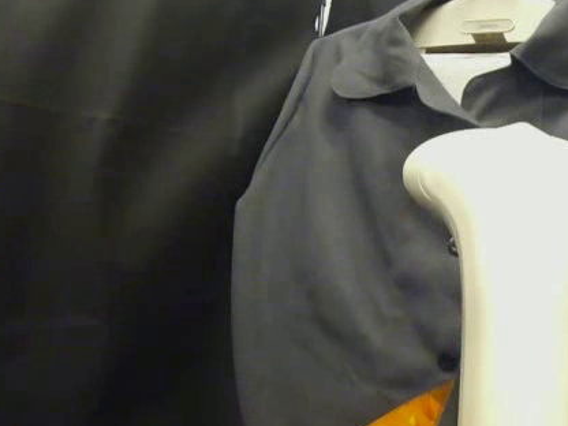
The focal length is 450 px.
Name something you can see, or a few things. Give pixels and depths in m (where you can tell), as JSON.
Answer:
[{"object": "pale hanger", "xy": [488, 12]}, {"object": "white garment steamer", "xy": [514, 264]}, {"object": "dark grey collared shirt", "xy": [344, 236], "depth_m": 0.353}]

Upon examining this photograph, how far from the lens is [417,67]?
0.344 m

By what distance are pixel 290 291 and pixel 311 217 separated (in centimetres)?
7.1

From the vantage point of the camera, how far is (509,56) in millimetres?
290

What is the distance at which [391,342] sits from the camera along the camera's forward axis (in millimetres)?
312

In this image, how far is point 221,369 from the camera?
0.958 m

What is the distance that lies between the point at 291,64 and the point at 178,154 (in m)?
0.573

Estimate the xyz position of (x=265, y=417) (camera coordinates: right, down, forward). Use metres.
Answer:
(-0.037, 0.196, 0.360)

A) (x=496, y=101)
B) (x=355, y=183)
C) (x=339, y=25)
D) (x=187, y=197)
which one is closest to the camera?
(x=496, y=101)

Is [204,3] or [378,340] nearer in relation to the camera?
[378,340]

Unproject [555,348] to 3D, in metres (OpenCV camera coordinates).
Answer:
(0.070, 0.045, 0.101)

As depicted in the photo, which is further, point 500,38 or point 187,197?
point 187,197

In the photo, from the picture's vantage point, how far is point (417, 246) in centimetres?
31.2

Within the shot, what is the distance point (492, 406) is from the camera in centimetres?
10.0

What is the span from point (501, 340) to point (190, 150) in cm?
88.4

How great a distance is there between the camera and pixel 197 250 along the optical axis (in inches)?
36.56

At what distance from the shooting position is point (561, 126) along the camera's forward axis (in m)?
0.268

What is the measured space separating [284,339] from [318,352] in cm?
3.2
